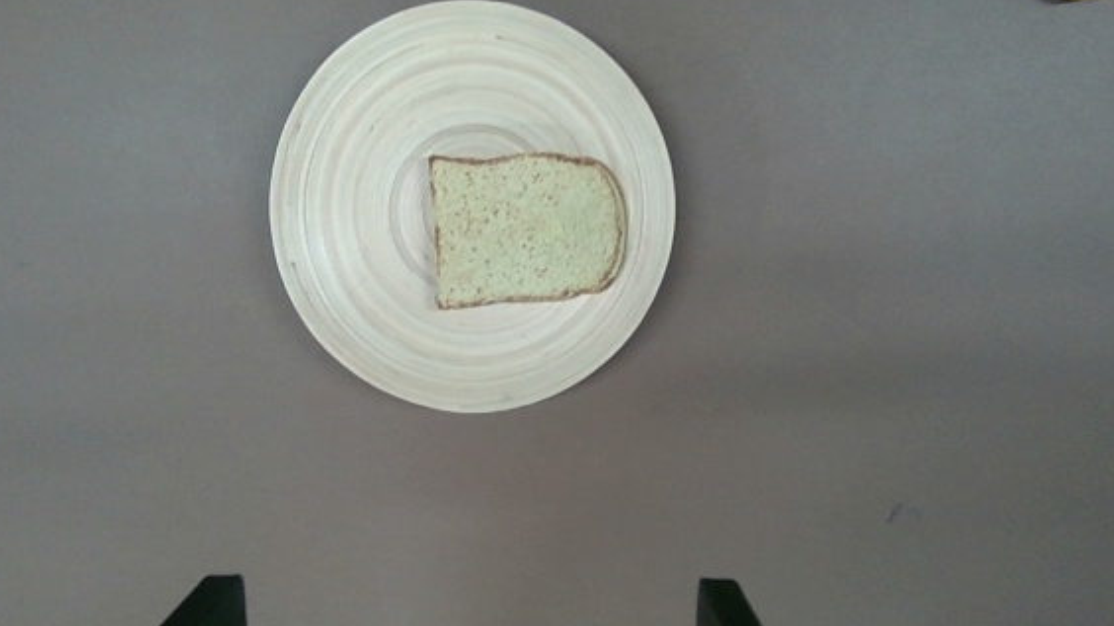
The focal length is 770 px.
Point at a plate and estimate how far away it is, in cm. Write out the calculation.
Location: (459, 78)
Edges: (381, 388), (562, 24)
Size in pixels = √((562 − 381)² + (388 − 24)²) = 407 px
Real size ≈ 30.6 cm
Depth = focal length × real size ÷ size in pixels = 770 × 30.6 ÷ 407 = 57.9 cm
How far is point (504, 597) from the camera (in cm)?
67.4
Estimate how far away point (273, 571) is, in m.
0.675
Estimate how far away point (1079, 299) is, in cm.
60.2
